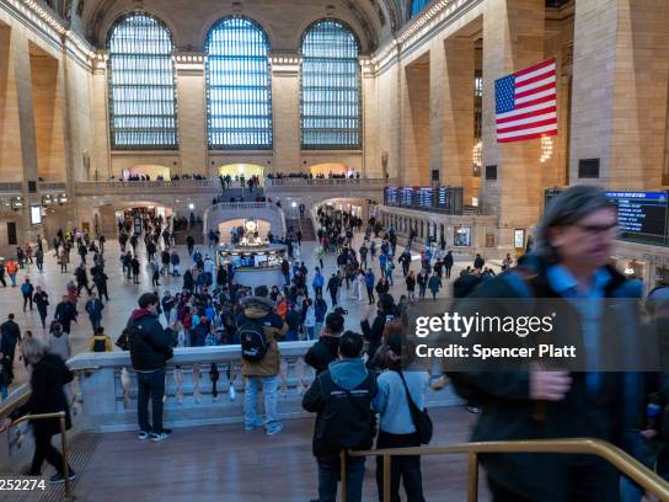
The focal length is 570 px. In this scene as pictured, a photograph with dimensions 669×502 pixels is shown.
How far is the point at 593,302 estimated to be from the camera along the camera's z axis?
159cm

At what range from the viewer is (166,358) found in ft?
15.9

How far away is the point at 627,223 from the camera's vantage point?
1215cm

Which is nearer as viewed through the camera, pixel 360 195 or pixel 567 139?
pixel 567 139

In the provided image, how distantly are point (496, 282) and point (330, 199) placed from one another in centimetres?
3587

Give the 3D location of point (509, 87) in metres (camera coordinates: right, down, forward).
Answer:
(5.66, -5.26, 18.59)

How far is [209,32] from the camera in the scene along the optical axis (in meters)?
43.5

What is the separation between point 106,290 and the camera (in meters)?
16.3

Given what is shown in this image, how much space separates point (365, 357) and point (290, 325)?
1572 mm

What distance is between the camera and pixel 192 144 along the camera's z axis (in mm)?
44164

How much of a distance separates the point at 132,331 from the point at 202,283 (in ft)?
37.1

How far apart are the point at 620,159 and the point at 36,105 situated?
30296mm

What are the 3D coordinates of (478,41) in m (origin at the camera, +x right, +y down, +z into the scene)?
(8.19, -11.89, 32.61)

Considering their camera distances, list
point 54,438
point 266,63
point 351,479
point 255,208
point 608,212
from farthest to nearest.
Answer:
point 266,63
point 255,208
point 54,438
point 351,479
point 608,212

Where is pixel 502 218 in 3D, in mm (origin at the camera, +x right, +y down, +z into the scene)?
(6668, -1295, 22858)

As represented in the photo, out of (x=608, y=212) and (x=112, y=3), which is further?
(x=112, y=3)

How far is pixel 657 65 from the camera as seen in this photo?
15.8m

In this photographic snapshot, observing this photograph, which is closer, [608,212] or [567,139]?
[608,212]

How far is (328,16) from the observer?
145 feet

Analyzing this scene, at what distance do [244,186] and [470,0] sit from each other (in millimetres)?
18118

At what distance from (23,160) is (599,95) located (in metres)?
24.2

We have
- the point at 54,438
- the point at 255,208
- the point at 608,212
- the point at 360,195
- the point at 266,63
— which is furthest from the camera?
the point at 266,63

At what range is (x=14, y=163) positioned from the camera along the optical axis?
26.2 metres
